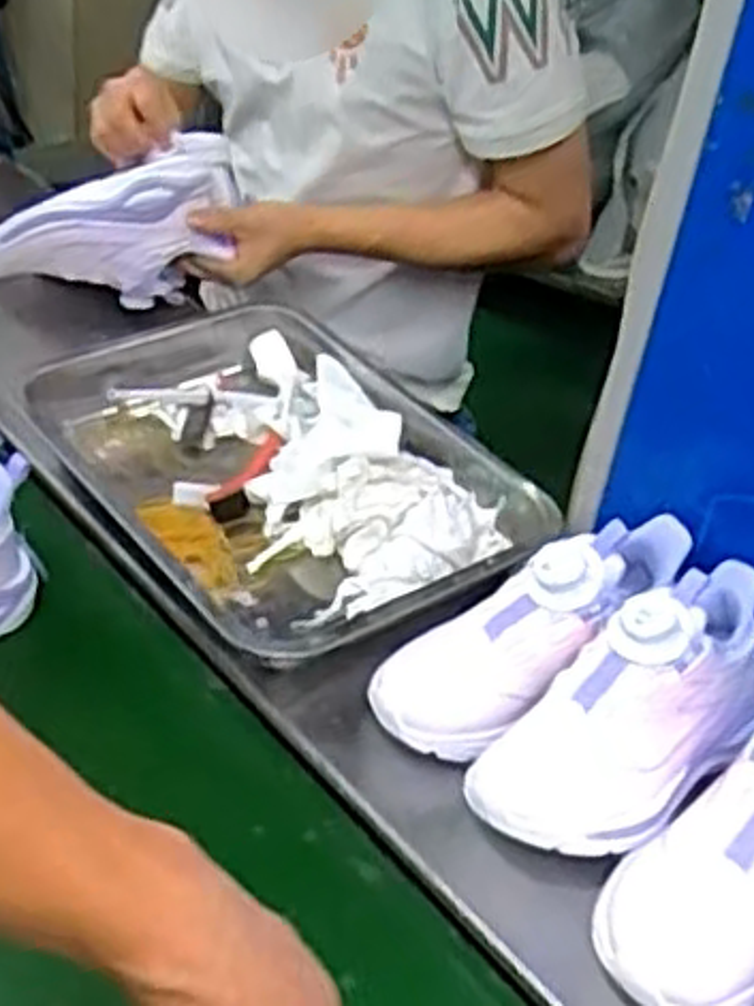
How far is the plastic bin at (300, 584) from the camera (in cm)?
90.0
